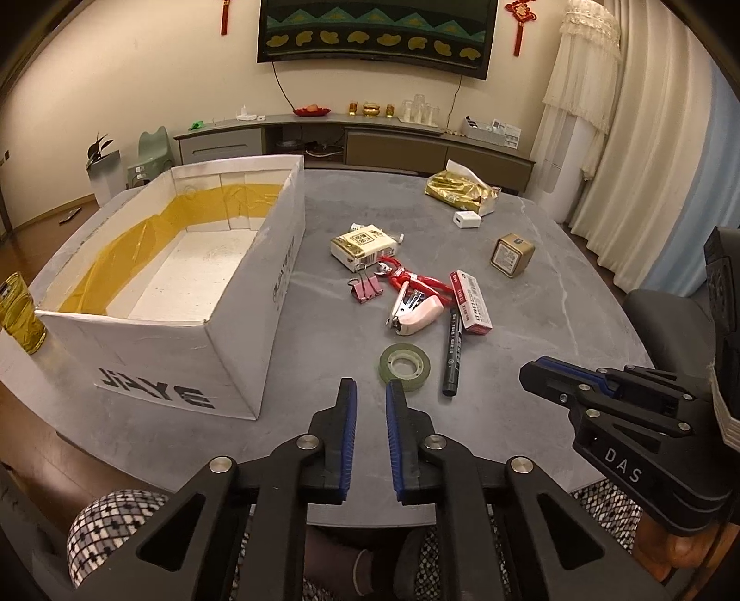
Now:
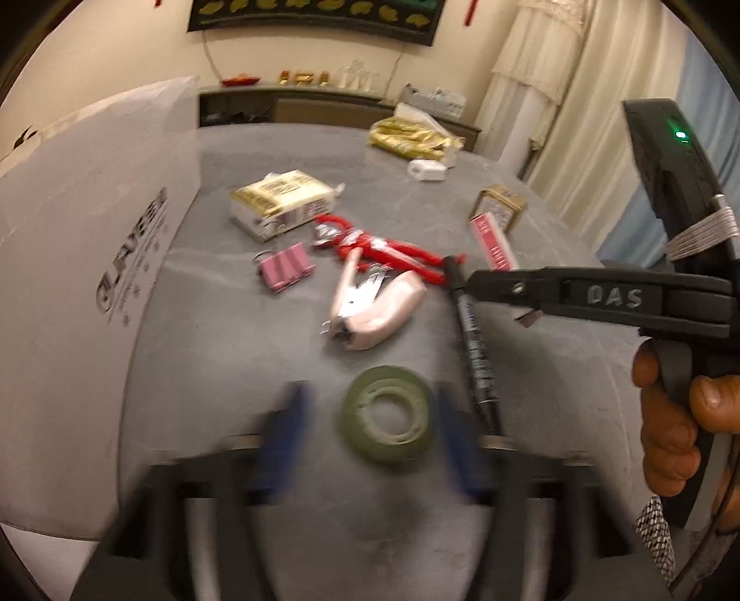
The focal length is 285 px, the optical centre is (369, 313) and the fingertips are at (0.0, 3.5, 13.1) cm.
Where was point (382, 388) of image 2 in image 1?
[400, 355]
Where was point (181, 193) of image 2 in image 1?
[298, 237]
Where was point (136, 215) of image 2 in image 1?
[285, 254]
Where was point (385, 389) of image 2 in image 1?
[402, 355]
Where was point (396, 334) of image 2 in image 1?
[425, 328]
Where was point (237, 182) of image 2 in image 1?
[331, 228]
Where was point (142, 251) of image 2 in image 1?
[285, 273]
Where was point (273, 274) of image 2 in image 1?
[360, 292]
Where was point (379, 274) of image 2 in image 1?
[417, 296]
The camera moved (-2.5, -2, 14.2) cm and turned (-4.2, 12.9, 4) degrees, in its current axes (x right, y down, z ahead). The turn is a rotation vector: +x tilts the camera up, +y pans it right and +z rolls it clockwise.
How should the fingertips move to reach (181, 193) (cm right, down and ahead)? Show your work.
Match in image 1: (298, 237)
Lens distortion: too large to triangulate
Depth ≈ 18.5 cm
Right of the camera ≈ -15.8 cm
Down from the camera ≈ -10.1 cm
Offset = (right, down, depth) - fingertips = (-15.8, -10.1, 18.5) - (0.0, 3.5, 13.1) = (-15.8, -13.6, 5.4) cm
Is that point where the fingertips would close? no
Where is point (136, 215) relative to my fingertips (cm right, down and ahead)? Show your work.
Match in image 1: (285, 254)
Lens distortion: too large to triangulate
Depth ≈ 11.2 cm
Right of the camera ≈ -13.0 cm
Down from the camera ≈ -5.5 cm
Offset = (right, down, depth) - fingertips = (-13.0, -5.5, 11.2) - (0.0, 3.5, 13.1) = (-13.0, -9.0, -1.9) cm
Is that point where the fingertips would close? no
